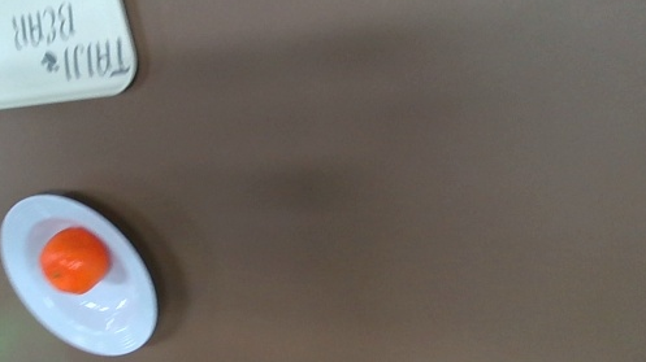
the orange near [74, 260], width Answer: 7.4 cm.
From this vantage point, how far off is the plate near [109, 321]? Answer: 62.6 cm.
